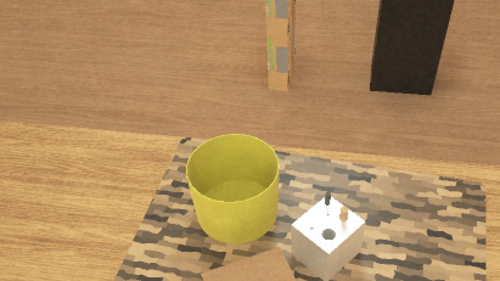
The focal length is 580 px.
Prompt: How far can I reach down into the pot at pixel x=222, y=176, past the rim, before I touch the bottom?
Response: 107mm

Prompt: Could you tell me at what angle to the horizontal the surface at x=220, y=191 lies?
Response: 1 deg

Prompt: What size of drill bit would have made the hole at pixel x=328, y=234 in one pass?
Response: 22mm

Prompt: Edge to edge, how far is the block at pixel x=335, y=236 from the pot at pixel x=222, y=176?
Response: 55mm

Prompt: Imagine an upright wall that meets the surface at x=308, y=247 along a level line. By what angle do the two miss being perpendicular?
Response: 89 deg

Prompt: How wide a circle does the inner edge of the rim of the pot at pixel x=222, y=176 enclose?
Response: 141mm

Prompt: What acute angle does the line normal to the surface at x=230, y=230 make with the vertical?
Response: 87 deg

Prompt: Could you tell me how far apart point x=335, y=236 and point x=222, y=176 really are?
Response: 252mm

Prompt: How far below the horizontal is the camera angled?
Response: 45 deg

